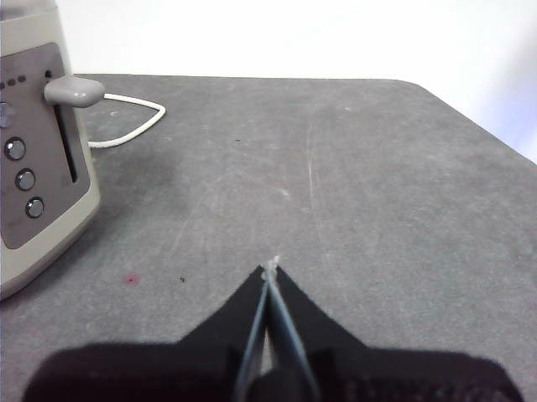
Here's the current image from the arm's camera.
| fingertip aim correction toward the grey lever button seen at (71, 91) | Left 12.4 cm; up 5.0 cm |
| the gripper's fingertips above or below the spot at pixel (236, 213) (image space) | Below |
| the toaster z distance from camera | 25.6 cm |
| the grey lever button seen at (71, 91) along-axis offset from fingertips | 12.6 cm |
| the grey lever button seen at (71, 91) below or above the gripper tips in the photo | Above |
